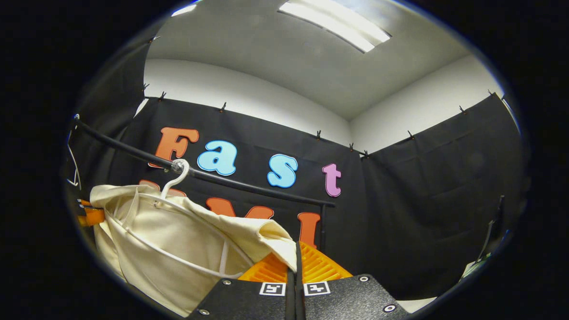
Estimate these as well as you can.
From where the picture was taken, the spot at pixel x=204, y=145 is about 86.7 centimetres away.
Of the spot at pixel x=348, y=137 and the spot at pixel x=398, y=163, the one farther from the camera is the spot at pixel x=348, y=137.
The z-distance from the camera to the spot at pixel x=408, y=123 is 139.9 centimetres.
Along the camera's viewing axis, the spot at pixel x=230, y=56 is 164.7 centimetres out.
